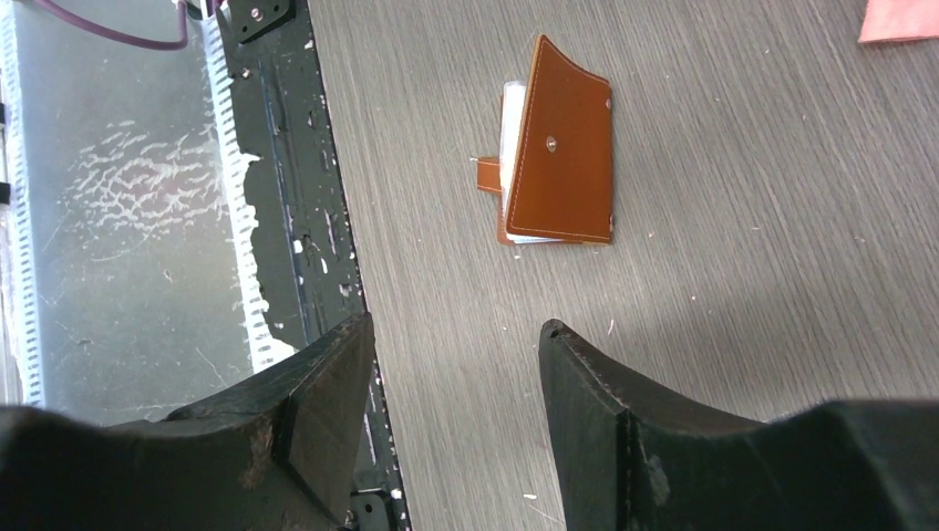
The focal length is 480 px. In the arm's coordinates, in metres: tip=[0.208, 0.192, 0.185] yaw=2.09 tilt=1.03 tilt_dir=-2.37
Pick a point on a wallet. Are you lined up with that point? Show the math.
Wallet: pixel (549, 174)
Spot straight below the gripper: (561, 325)
Offset right in the image ≈ 0.006 m, ignoring height (the point only appears left of the landing spot because of the viewpoint)
Offset up in the image ≈ 0.084 m
Image right, in the arm's axes = (cos(yaw), sin(yaw)) = (cos(2.09), sin(2.09)) = (-0.496, 0.868)
Image up, in the arm's axes = (-sin(yaw), cos(yaw)) = (-0.868, -0.496)
Move = offset right * image right + offset up * image up = 0.006 * (-0.496, 0.868) + 0.084 * (-0.868, -0.496) = (-0.076, -0.036) m
Target = tip + move = (0.208, 0.192) + (-0.076, -0.036) = (0.132, 0.156) m
Distance to move = sqrt((-0.076)^2 + (-0.036)^2) = 0.084 m
Lined up (within 0.02 m)? 0.084 >= 0.02, so no
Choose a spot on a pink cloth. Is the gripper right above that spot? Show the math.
Pink cloth: pixel (885, 28)
Spot straight below the gripper: (561, 325)
Offset right in the image ≈ 0.173 m
Offset up in the image ≈ 0.151 m
Image right, in the arm's axes = (cos(yaw), sin(yaw)) = (cos(2.09), sin(2.09)) = (-0.496, 0.868)
Image up, in the arm's axes = (-sin(yaw), cos(yaw)) = (-0.868, -0.496)
Move = offset right * image right + offset up * image up = 0.173 * (-0.496, 0.868) + 0.151 * (-0.868, -0.496) = (-0.217, 0.075) m
Target = tip + move = (0.208, 0.192) + (-0.217, 0.075) = (-0.009, 0.267) m
Distance to move = sqrt((-0.217)^2 + 0.075^2) = 0.230 m
Lined up (within 0.02 m)? 0.230 >= 0.02, so no
